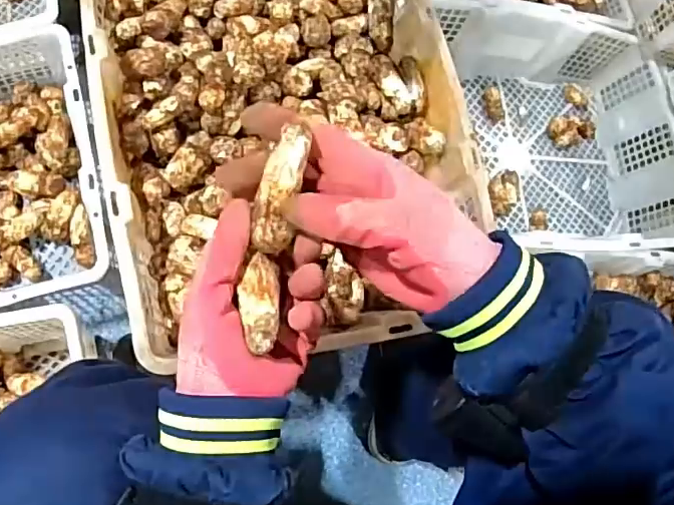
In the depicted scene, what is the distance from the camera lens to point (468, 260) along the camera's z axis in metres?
0.33

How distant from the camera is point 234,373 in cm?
32.7

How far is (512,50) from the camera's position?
0.93 metres

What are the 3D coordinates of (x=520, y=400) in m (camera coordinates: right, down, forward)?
(0.114, 0.084, 0.358)

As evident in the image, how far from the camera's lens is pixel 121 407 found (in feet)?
1.20

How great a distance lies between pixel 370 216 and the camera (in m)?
0.32

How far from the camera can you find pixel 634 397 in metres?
0.32

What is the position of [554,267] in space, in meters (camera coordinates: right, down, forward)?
(0.129, 0.004, 0.348)

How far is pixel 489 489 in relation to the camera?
1.564 ft

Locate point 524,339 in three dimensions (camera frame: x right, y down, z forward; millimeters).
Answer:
(106, 44, 332)

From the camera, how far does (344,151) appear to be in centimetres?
34.6

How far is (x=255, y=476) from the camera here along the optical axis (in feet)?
1.01
